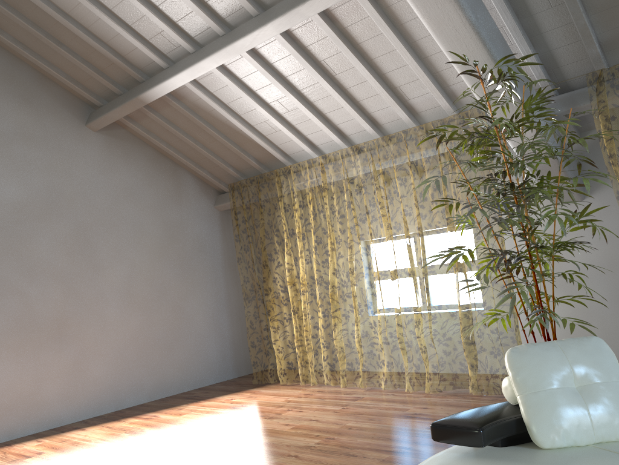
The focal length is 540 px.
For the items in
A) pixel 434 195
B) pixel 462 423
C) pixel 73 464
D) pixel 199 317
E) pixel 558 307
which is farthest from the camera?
pixel 434 195

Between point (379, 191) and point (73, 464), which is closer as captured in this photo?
point (73, 464)

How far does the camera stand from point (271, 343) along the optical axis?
17293mm

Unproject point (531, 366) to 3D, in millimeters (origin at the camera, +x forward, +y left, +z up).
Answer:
(2322, -962, -580)

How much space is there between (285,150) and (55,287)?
116 inches

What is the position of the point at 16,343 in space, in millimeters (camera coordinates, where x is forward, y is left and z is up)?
(5290, 2896, -1095)

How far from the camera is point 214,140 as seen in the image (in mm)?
6430

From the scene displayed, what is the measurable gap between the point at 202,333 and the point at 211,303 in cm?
43

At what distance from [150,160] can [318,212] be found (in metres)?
9.50

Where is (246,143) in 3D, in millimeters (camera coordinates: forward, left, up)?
(6358, 749, 1050)

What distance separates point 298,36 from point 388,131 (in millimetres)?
1480

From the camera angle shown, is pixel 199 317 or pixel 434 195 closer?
pixel 199 317

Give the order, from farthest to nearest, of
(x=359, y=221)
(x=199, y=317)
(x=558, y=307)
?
(x=359, y=221)
(x=199, y=317)
(x=558, y=307)

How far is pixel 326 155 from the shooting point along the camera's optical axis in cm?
1527

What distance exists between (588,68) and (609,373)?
3.04 m

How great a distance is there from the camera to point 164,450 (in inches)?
165

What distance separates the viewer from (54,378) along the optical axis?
5.51 metres

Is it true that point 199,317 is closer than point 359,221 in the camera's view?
Yes

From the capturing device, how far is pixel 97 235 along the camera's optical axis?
610cm

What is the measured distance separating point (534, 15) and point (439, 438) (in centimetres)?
327

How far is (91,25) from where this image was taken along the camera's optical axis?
16.6 feet

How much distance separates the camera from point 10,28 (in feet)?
17.5

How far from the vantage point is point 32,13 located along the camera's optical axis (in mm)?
5070
